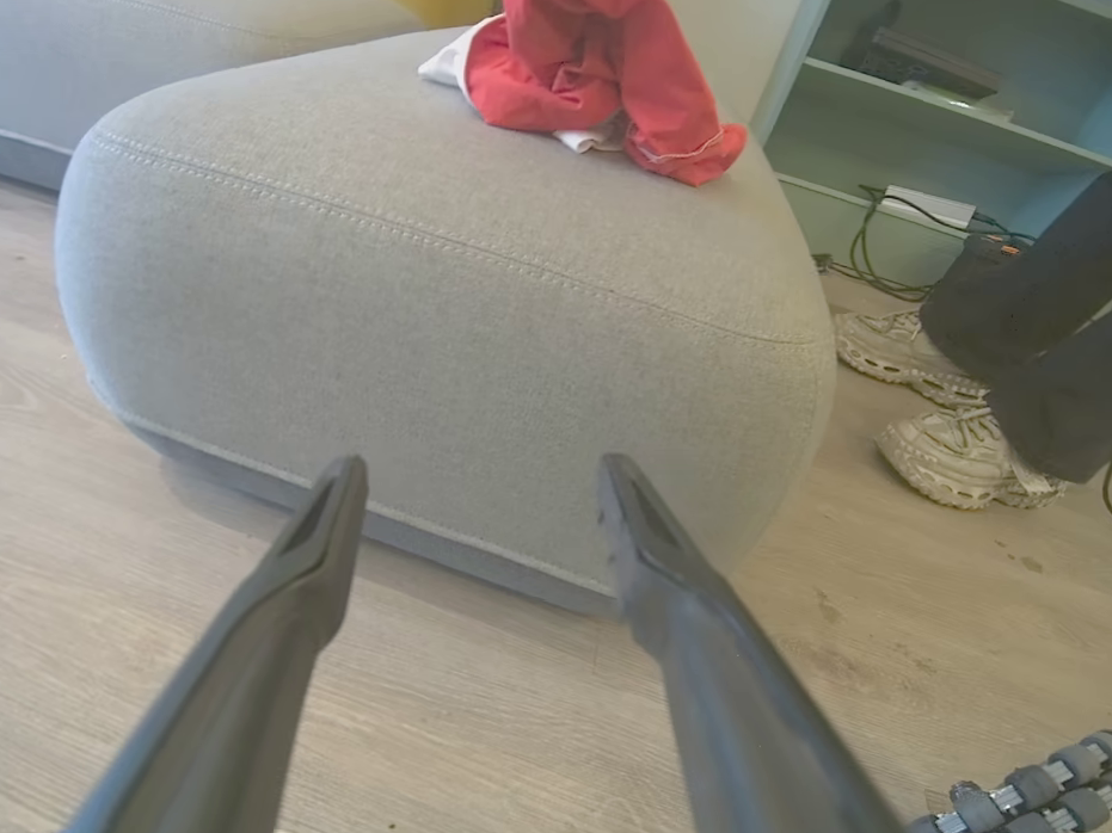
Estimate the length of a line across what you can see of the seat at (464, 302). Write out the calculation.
True span ~ 53.7 cm
Endpoints: (72, 157), (822, 435)
Span in pixels = sqrt((822 - 72)**2 + (435 - 157)**2) = 800 px
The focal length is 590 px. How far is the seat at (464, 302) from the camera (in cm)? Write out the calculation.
Depth = focal length * true span / span in pixels = 590 * 53.7 / 800 = 39.6 cm
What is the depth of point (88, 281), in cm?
41.7
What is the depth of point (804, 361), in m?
0.360
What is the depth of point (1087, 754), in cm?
32.5
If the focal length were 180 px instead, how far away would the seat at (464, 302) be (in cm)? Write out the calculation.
Depth = focal length * true span / span in pixels = 180 * 53.7 / 800 = 12.1 cm
